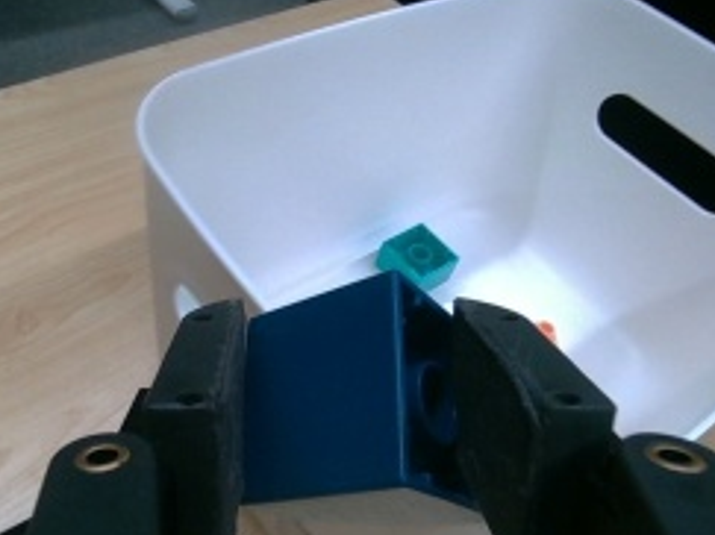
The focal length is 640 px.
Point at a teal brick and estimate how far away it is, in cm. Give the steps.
Pixel: (422, 257)
Opposite edges: (395, 239), (441, 285)
Size in the image = sqrt((441 - 395)^2 + (285 - 239)^2) = 65 px
True size ≈ 3.5 cm
Distance = focal length * true size / size in the image = 640 * 3.5 / 65 = 34.5 cm
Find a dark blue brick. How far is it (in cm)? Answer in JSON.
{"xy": [339, 389], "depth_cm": 9.7}
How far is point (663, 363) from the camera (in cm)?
33.9
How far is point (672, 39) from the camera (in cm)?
28.8
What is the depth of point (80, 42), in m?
1.517
